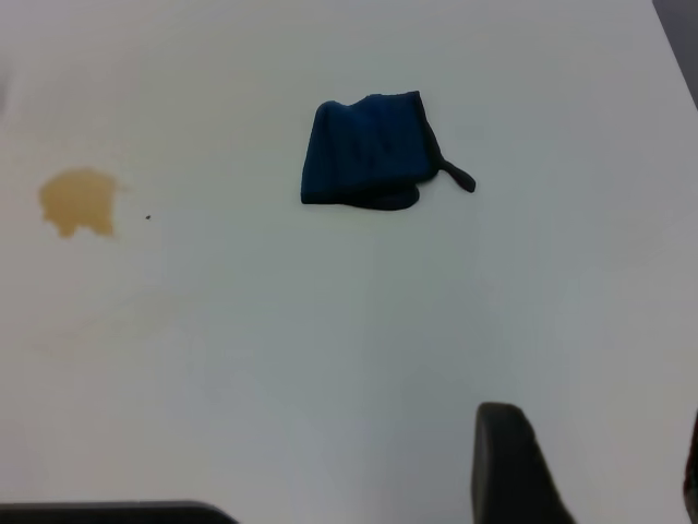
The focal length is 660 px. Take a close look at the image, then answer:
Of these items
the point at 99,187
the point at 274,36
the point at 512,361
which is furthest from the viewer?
the point at 274,36

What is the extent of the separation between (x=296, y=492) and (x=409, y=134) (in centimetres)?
33.4

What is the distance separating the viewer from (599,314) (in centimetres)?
52.2

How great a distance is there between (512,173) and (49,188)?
421mm

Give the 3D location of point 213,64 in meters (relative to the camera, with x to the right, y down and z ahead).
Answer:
(-0.135, -0.210, 0.692)

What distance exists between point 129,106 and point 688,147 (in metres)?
0.53

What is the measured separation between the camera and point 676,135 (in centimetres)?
62.0

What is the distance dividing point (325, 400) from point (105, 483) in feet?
0.54

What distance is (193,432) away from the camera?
483 mm

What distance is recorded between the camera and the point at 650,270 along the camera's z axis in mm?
543

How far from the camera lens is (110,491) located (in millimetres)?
463

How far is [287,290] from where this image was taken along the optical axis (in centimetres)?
54.4

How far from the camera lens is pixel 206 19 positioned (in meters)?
0.73

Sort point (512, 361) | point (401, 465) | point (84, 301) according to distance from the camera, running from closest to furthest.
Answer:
point (401, 465)
point (512, 361)
point (84, 301)

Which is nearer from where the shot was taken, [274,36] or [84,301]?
[84,301]

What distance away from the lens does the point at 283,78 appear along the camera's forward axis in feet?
2.23

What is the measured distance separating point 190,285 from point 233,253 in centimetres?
4.5

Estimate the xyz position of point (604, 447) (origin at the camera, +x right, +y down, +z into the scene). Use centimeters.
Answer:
(18.2, 12.5, 46.6)

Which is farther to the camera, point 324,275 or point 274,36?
point 274,36

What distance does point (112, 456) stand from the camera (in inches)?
18.74

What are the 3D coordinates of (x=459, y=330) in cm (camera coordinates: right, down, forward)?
(9.1, 4.9, 51.9)

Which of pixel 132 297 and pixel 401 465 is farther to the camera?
pixel 132 297

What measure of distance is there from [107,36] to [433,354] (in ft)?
1.64
